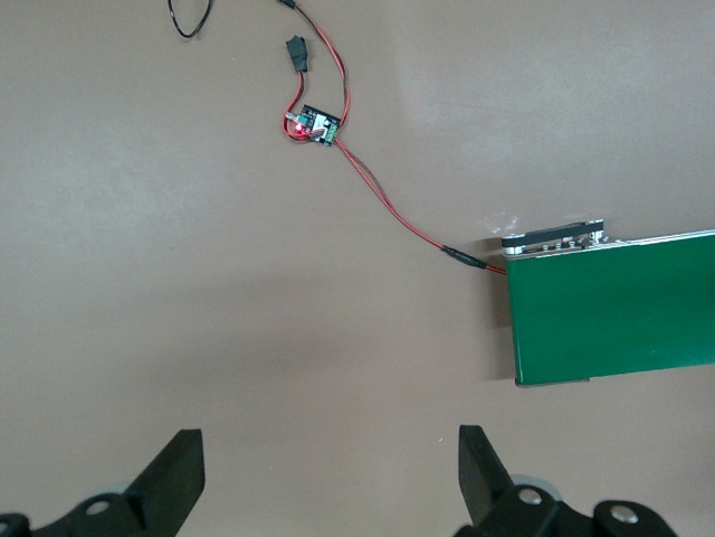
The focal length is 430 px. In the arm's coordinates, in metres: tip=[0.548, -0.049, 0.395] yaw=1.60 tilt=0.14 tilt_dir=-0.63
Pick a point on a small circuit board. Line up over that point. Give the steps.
Small circuit board: at (314, 126)
Spot straight below the gripper: (379, 259)
Gap right in the image ≈ -0.076 m
Gap up in the image ≈ 0.166 m
Image right, in the arm's axes = (cos(yaw), sin(yaw)) = (cos(1.60), sin(1.60)) = (-0.029, 1.000)
Image up, in the arm's axes = (-sin(yaw), cos(yaw)) = (-1.000, -0.029)
Move = gap right × image right + gap up × image up = -0.076 × (-0.029, 1.000) + 0.166 × (-1.000, -0.029) = (-0.164, -0.081) m
New position = tip + move = (0.548, -0.049) + (-0.164, -0.081) = (0.384, -0.130) m
Distance to move = √((-0.164)² + (-0.081)²) = 0.183 m
Lined up before moving (within 0.02 m)? 0.183 ≥ 0.02, so no
